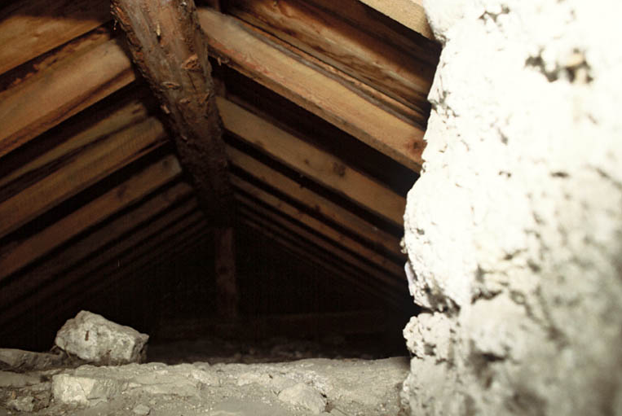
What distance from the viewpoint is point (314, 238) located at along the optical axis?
3256 millimetres

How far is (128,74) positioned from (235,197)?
1927 millimetres

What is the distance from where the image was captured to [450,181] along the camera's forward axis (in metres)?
0.98

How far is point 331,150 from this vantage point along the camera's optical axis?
84.8 inches

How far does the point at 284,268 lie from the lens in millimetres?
5770

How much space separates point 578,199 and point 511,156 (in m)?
0.19

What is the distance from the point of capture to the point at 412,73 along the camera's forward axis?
56.3 inches

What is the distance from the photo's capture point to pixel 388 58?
1.43 metres

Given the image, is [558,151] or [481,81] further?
[481,81]

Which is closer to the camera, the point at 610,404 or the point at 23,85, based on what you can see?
the point at 610,404

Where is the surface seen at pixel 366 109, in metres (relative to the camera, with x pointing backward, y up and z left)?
(-1.57, 0.36, -0.20)

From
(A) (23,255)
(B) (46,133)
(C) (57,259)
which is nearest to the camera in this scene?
(B) (46,133)

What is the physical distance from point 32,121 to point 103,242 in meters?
1.45

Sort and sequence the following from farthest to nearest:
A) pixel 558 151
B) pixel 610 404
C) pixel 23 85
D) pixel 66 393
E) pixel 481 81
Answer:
1. pixel 23 85
2. pixel 66 393
3. pixel 481 81
4. pixel 558 151
5. pixel 610 404

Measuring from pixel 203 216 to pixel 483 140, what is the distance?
3474 mm

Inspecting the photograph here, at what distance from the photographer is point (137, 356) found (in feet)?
5.97

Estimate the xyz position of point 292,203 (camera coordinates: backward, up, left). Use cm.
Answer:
(-295, 3, 13)

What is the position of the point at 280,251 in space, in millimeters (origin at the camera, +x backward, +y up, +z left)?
(-5149, -518, 362)

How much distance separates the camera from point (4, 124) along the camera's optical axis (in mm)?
1508

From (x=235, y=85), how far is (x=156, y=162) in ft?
2.75

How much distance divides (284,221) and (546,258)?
8.93 ft

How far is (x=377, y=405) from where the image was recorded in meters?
1.18

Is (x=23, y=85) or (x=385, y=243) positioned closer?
(x=23, y=85)
